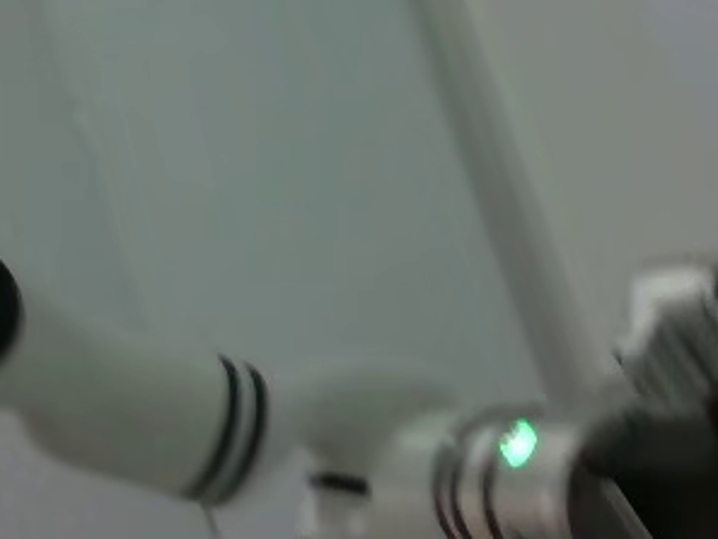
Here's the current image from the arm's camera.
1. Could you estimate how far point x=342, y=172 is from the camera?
~140.1cm.
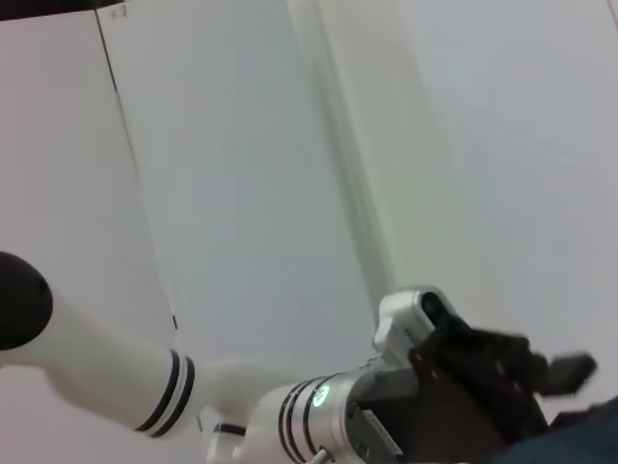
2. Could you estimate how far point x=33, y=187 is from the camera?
~140.9cm.
